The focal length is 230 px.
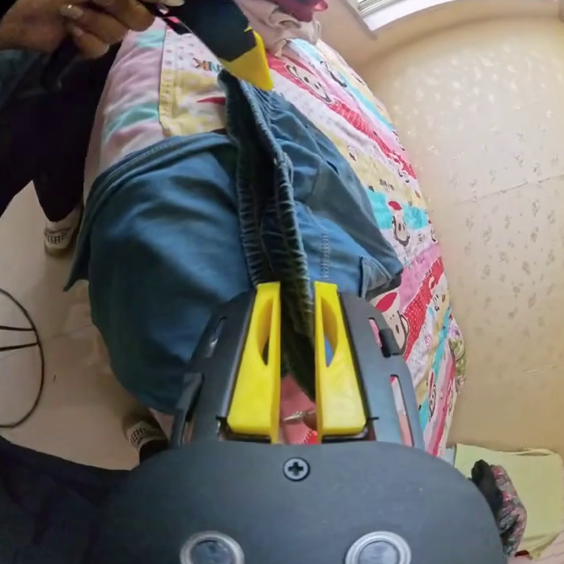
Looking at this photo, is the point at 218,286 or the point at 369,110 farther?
the point at 369,110

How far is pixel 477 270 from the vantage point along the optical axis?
1.10 m

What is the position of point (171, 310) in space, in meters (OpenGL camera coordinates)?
(-0.077, -0.019, -0.149)

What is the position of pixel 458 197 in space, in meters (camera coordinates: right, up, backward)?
(1.067, 0.540, -1.084)

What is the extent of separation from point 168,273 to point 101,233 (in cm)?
7.6

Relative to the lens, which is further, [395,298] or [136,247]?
[395,298]

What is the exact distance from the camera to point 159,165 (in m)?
0.15

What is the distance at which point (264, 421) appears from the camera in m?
0.06

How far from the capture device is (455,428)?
1171mm

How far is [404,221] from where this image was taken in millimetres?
670

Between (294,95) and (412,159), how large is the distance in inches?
51.10

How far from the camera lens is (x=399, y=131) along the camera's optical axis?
1.21 metres

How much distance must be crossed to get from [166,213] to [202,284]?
5.8cm

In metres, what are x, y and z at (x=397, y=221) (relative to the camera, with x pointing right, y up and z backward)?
(0.333, 0.180, -0.597)

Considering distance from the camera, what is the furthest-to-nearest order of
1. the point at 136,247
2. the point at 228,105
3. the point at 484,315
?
1. the point at 484,315
2. the point at 228,105
3. the point at 136,247

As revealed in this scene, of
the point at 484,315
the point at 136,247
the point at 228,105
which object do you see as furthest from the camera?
the point at 484,315

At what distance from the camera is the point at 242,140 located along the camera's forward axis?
0.586 ft

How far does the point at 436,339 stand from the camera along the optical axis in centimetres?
79.0

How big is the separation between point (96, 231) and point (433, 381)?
962 millimetres

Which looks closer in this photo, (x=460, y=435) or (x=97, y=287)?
(x=97, y=287)

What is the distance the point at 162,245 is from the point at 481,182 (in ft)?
5.29

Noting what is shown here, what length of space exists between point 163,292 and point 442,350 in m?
1.15

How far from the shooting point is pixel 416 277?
66.5 centimetres
